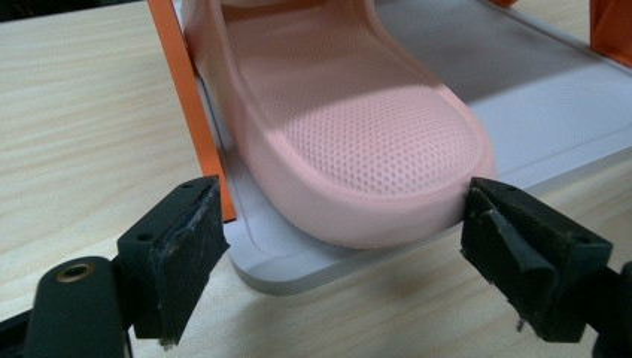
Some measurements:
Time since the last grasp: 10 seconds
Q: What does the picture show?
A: A black two-fingered gripper is positioned around the end of a pink slipper-like object on a grey shelf with orange supports, above a pale wood-grain surface.
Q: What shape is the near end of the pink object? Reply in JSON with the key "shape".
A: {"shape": "rounded"}
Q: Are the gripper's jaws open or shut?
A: Open
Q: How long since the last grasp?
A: 10 seconds
Q: The orange rack leg @ <182, 96> or the surface at <591, 111>, farther from camera?
A: The surface at <591, 111>.
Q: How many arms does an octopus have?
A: An octopus has eight arms.
